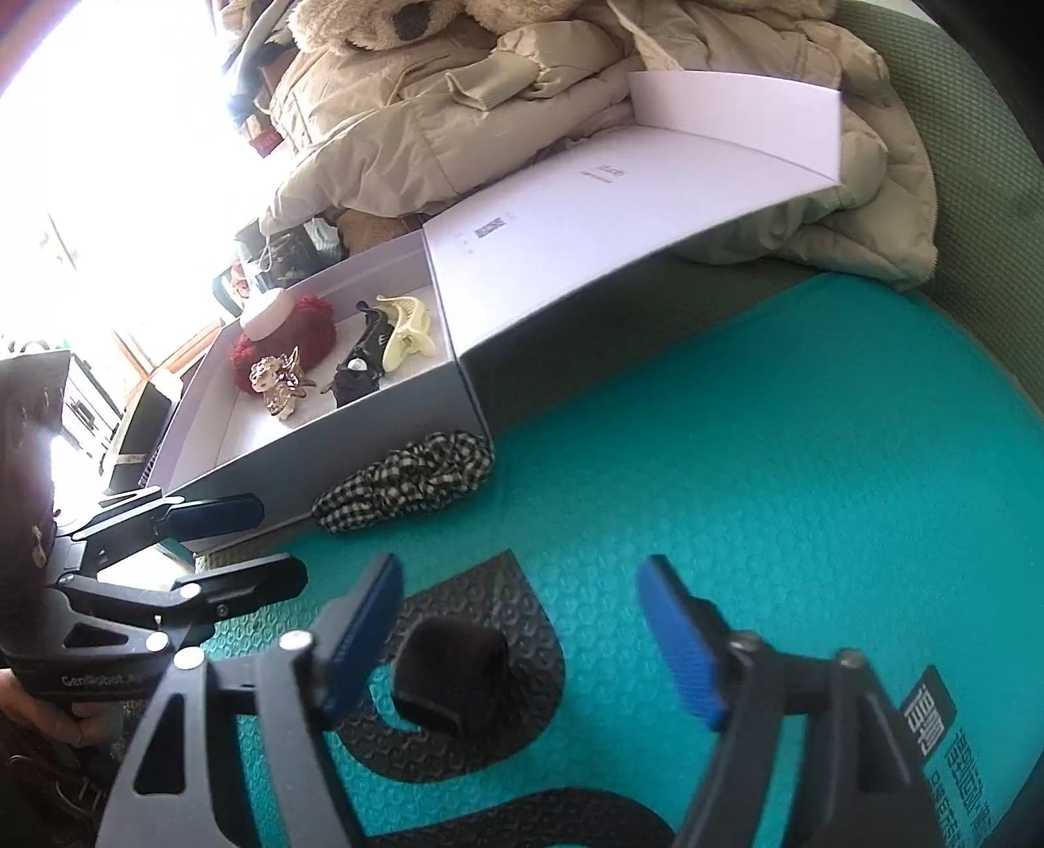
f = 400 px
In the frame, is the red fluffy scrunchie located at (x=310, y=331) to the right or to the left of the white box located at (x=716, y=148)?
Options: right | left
left
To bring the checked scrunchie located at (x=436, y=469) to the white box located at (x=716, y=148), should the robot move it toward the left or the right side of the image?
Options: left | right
right
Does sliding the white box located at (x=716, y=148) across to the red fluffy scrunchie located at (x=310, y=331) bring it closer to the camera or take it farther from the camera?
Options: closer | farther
farther
